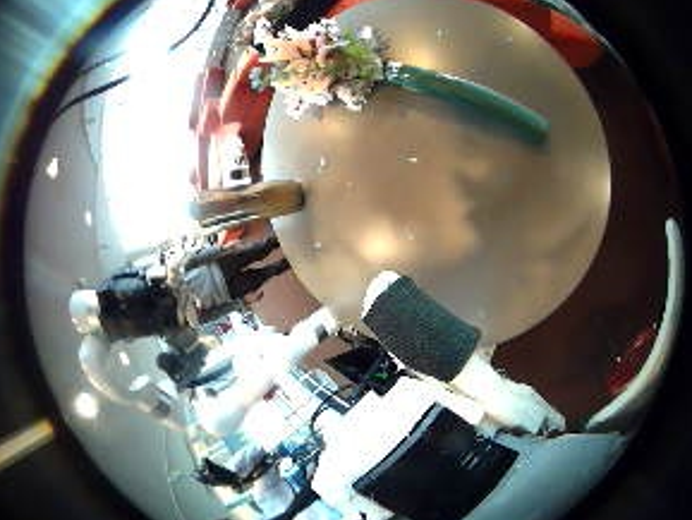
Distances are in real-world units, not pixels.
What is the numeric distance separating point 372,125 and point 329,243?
30.0 centimetres

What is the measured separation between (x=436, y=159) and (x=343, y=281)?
369mm

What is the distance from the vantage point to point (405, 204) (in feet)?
1.013

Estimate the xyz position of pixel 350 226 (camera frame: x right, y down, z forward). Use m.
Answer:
(0.011, -0.077, 0.413)

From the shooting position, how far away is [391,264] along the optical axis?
37.5cm

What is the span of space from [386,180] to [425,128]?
11.7cm

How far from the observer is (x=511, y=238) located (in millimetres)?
207

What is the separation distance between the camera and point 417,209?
0.973 ft

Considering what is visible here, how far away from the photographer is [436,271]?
311 millimetres

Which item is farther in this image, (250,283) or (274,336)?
(250,283)

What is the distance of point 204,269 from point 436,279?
140.0 centimetres

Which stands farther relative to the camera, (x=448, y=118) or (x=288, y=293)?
(x=288, y=293)

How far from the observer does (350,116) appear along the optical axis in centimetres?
30.9

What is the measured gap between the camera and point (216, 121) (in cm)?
150.4

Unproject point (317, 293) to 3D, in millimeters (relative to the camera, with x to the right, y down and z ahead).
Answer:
(-99, 115, 612)

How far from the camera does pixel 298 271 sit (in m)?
0.650

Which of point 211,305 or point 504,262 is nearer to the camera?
point 504,262

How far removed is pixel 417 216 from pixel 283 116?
492mm

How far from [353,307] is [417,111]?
0.485 m

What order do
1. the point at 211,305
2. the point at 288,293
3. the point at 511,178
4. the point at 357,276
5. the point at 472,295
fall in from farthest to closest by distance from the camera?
the point at 288,293
the point at 211,305
the point at 357,276
the point at 472,295
the point at 511,178

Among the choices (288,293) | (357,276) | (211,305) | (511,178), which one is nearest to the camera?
(511,178)

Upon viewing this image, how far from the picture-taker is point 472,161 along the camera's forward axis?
0.685 ft

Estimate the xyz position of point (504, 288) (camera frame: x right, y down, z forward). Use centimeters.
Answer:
(26.0, 5.0, 23.4)
